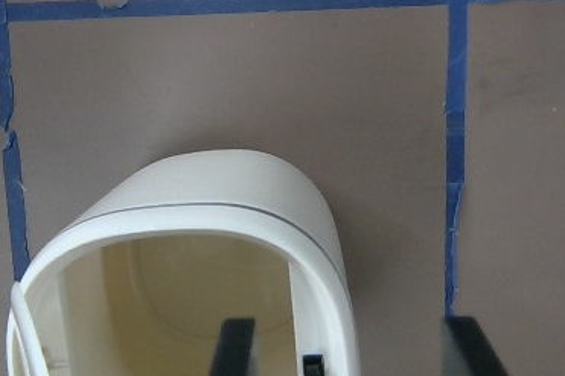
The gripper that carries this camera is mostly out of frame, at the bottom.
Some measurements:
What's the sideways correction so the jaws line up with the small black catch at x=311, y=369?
Left by 0.7 centimetres
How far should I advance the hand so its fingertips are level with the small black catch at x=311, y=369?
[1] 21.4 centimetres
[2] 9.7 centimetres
[2]
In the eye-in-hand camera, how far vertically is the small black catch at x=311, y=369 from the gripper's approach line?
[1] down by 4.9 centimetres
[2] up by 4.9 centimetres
[1]
